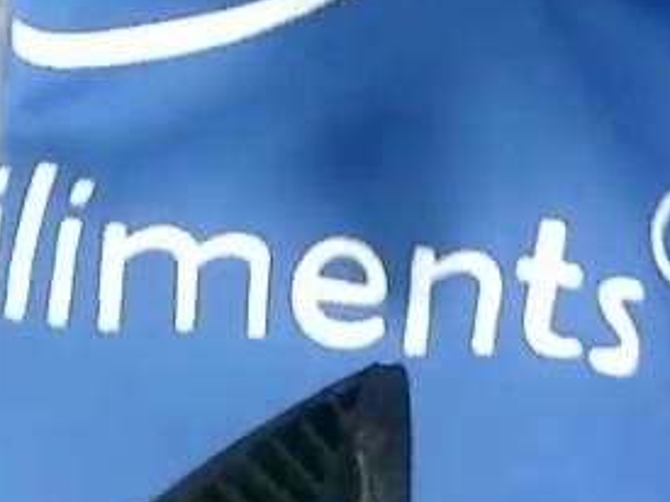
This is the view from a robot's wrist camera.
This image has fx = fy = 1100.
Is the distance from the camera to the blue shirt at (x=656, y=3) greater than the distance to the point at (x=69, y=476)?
No.
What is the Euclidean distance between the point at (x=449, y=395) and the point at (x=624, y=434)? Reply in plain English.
It comes to 27 mm.
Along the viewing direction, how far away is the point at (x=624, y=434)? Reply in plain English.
Estimated at 161 mm.
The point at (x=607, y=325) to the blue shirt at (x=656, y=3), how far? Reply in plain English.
About 46 mm.
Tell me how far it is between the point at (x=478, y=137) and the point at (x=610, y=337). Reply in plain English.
Best guess: 35 mm.
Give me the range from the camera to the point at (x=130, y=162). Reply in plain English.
The camera is 167 mm from the point at (x=130, y=162).
